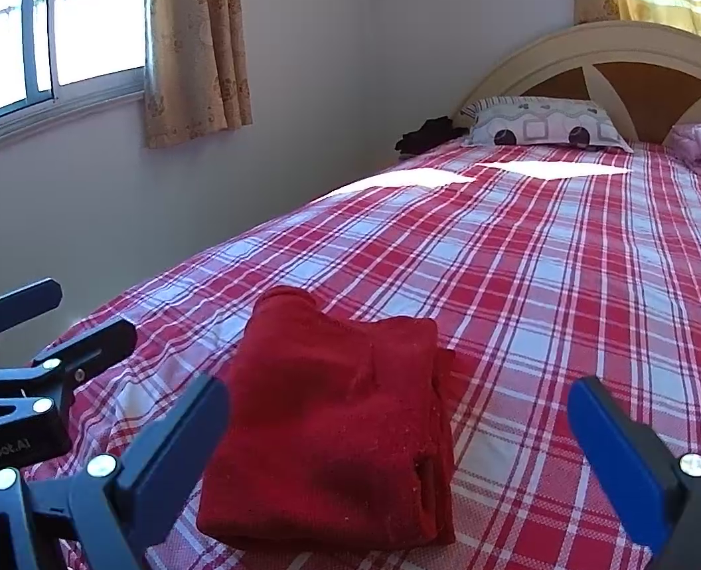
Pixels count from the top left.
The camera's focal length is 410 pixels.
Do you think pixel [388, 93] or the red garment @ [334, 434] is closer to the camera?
the red garment @ [334, 434]
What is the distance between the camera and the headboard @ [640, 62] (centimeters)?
112.8 centimeters
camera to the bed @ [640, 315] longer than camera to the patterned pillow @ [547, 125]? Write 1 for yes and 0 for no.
0
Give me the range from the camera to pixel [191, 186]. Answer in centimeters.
138.2 centimeters
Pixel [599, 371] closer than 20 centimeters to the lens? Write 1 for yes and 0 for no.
0
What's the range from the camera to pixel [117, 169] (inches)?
44.9 inches
